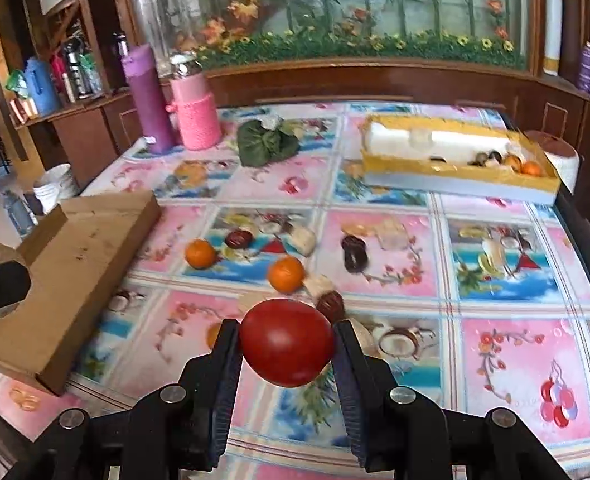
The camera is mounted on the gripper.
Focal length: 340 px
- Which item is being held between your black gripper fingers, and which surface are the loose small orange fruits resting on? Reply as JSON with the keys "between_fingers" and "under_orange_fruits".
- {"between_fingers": "shiny round red object", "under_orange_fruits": "table with a patterned cloth"}
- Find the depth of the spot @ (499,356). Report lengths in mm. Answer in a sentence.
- From the lens, the spot @ (499,356) is about 246 millimetres away.
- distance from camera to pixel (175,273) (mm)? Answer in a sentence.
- The camera sees pixel (175,273) at a depth of 373 millimetres.
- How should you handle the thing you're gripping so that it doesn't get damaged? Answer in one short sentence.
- Hold it with a light, even squeeze and set it down slowly, since it could bruise or slip.
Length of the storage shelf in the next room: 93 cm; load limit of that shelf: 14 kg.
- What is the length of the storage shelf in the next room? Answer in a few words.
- 93 cm
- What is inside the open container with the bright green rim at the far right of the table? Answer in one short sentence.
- The container's rim is yellow rather than green, and it holds a few small items, some of them orange and some dark.
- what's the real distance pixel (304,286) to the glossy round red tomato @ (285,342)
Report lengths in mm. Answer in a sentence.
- distance from pixel (304,286) to the glossy round red tomato @ (285,342) is roughly 235 millimetres
